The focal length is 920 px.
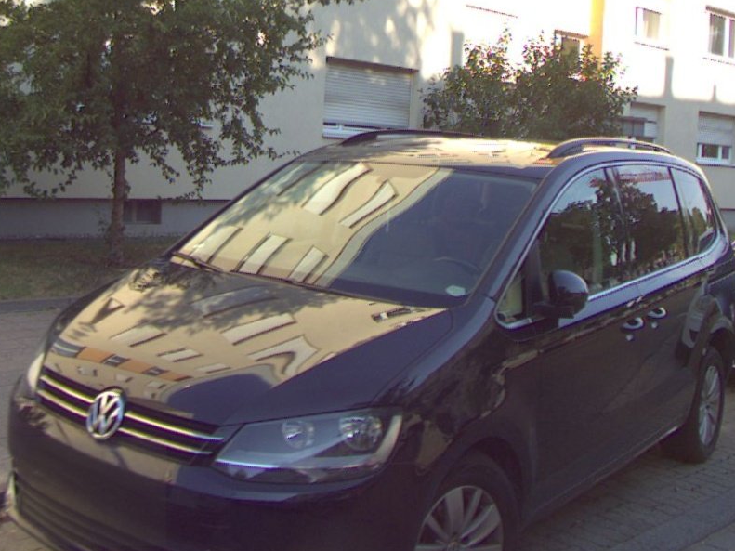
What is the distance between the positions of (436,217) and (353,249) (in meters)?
0.91

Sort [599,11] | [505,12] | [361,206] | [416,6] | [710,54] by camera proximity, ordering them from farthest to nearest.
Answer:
[710,54]
[599,11]
[505,12]
[416,6]
[361,206]

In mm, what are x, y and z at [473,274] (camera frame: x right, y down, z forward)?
(382, -8, 3603)

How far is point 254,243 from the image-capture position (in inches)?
174

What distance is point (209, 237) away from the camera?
4278 millimetres

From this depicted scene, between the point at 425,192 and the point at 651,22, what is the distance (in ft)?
69.8

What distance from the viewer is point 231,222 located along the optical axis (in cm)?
434

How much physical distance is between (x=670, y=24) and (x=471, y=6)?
26.6 feet

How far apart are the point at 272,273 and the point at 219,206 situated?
0.86m

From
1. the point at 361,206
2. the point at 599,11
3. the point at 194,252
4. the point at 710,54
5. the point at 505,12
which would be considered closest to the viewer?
the point at 194,252

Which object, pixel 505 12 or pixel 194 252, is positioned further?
pixel 505 12

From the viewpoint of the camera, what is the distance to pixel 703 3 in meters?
25.5

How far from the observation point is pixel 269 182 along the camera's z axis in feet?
14.8

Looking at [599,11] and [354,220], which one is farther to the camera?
[599,11]

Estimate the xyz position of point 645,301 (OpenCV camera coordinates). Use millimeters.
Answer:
(1207, 100, 4400)

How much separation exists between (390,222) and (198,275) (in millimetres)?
1790

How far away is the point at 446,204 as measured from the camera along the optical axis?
596 centimetres

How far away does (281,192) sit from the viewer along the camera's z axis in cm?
448

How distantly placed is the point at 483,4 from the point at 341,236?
587 inches

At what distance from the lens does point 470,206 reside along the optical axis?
580cm

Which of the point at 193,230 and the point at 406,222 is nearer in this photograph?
the point at 193,230

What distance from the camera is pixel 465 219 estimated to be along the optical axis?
584 centimetres

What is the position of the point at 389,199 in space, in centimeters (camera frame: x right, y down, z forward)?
(9, -35, 439)
